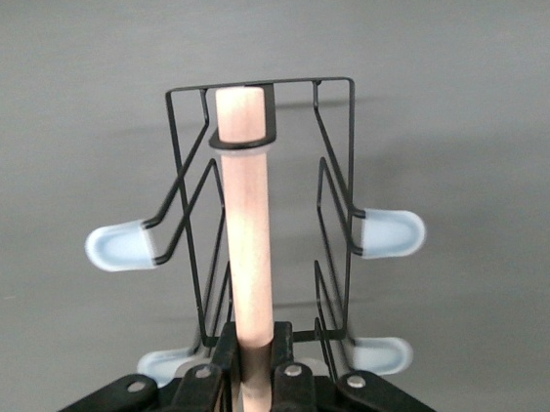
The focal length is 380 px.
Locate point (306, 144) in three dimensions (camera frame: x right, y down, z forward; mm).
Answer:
(33, -65, 399)

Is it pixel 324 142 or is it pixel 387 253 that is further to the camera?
pixel 324 142

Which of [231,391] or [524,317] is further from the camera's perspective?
[524,317]

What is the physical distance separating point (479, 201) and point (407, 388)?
0.26 m

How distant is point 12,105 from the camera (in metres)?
0.39

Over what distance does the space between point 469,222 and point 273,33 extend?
0.959 feet

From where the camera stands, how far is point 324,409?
106 mm

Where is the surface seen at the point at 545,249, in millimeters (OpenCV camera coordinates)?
(314, 50, 428)

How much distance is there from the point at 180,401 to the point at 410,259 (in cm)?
38.0

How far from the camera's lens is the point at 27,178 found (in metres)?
0.42

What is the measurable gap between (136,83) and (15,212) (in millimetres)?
205

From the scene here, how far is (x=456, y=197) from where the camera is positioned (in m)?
0.41

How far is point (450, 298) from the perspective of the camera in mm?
448

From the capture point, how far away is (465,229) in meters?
0.42

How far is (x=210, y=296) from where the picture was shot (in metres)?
0.44

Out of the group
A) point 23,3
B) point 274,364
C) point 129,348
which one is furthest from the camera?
point 129,348

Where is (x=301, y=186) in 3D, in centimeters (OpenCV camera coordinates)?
(2.9, -2.0, 41.3)

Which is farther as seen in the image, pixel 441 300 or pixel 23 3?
pixel 441 300

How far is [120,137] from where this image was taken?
1.317ft

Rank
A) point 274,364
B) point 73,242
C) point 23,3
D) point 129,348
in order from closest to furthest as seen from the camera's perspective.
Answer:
point 274,364 < point 23,3 < point 73,242 < point 129,348

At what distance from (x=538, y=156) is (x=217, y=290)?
38.6 cm

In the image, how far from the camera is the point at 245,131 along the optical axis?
0.375 feet

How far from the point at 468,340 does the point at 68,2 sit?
1.897 ft
